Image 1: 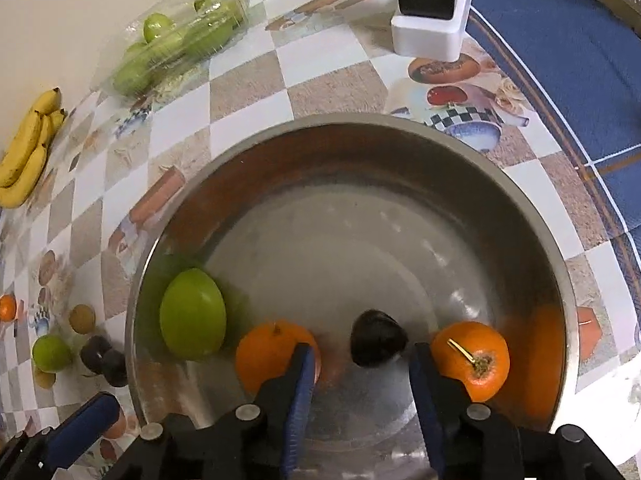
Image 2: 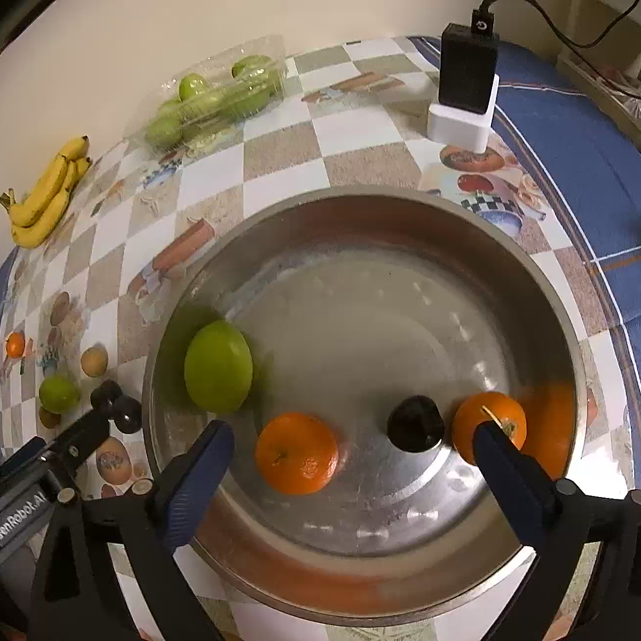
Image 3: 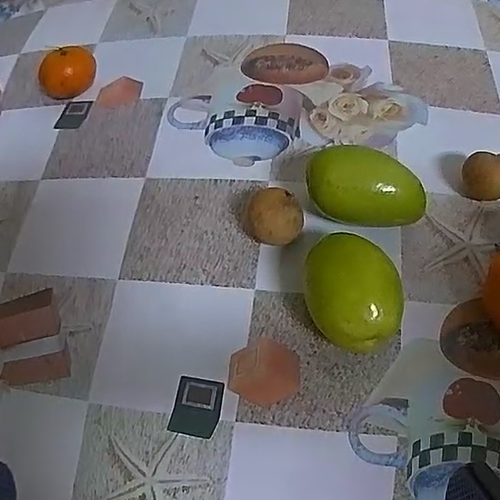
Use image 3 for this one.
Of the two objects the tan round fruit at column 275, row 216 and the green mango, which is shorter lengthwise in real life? The tan round fruit
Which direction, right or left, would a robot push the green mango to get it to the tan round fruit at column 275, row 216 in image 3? Left
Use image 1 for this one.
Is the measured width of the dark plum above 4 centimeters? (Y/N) N
